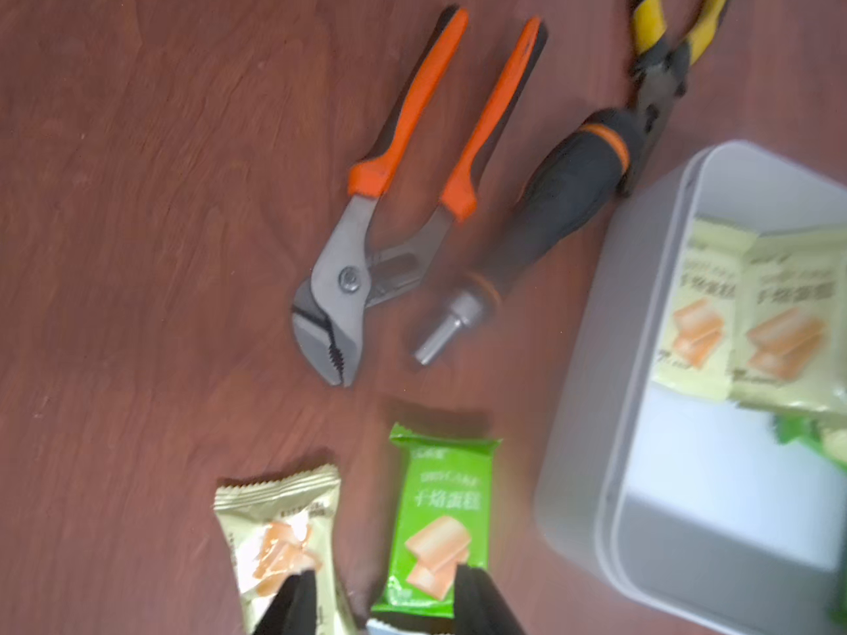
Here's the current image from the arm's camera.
Taking x to grow rightward, would the offset dx = x_centre - x_object for the storage box @ <703, 515> be positive or negative?
negative
In the camera image, which way does the gripper travel when it goes straight from the green packet @ <444, 501> over to the pale yellow packet @ <694, 348>: right or left?
right
If the pale yellow packet @ <694, 348> started tipping sideways toward the green packet @ <444, 501>, which side of the pale yellow packet @ <694, 348>, left or right as the camera sees it, would need a brace?
left
Scanning this photo from bottom to top, which do you reach first, the pale yellow packet @ <694, 348> or the green packet @ <444, 501>?
the green packet
